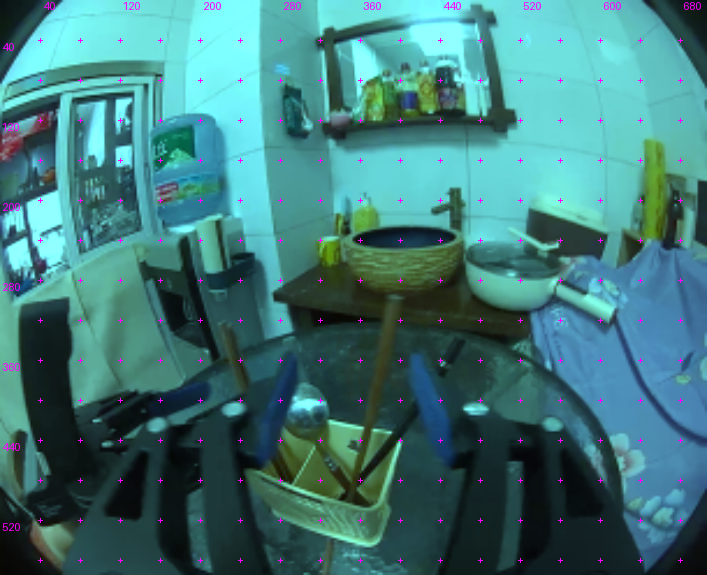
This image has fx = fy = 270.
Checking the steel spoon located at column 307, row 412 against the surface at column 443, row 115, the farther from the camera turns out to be the surface at column 443, row 115.
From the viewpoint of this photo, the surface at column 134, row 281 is 83 centimetres away.
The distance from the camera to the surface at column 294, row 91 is 81 centimetres.
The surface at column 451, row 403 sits 8 centimetres from the camera.
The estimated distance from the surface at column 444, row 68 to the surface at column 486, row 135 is 30 centimetres.
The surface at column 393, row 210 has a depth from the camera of 110 centimetres.
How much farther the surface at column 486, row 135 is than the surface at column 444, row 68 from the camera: 13 centimetres.
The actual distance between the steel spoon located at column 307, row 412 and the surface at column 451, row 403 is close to 16 centimetres.
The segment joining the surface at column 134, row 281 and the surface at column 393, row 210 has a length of 112 centimetres.
